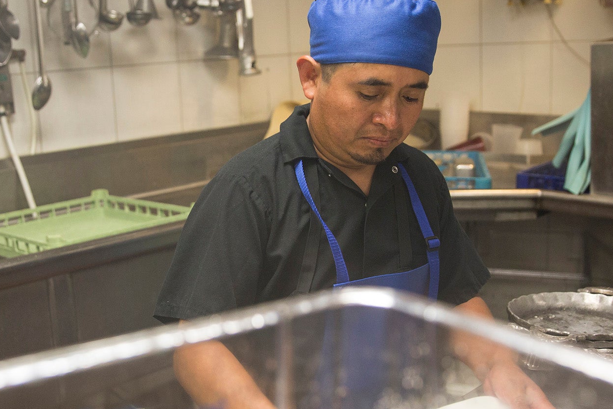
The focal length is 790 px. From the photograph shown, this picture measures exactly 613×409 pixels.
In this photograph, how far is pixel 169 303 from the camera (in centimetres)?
111

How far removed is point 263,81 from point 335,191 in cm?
216

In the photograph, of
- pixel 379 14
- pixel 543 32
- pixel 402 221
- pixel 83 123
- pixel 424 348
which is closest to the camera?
pixel 424 348

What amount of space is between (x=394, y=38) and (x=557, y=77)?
87.1 inches

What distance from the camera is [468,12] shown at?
3334 millimetres

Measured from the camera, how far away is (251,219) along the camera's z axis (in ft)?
3.78

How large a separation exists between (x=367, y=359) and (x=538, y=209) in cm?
208

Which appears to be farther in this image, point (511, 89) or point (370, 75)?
point (511, 89)

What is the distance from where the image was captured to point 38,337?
1951mm

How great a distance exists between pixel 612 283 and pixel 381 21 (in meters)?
2.16

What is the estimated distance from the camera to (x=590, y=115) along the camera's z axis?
235cm

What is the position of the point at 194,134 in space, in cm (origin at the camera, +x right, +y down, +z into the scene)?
(-43, -27, 301)

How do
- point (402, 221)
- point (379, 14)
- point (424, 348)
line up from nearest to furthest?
1. point (424, 348)
2. point (379, 14)
3. point (402, 221)

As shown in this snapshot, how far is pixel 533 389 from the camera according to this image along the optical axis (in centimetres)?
66

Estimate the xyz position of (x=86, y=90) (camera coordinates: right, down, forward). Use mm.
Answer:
(-752, -391, 2649)

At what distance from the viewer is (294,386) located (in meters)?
0.53

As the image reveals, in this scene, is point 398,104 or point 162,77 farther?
point 162,77

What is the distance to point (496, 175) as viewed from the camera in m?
3.01

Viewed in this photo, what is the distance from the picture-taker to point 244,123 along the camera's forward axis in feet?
10.6

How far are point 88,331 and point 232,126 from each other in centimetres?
133

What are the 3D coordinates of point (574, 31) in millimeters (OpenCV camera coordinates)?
(967, -632, 3039)

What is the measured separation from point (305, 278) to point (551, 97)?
2.23 meters

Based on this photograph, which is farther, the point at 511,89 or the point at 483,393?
the point at 511,89
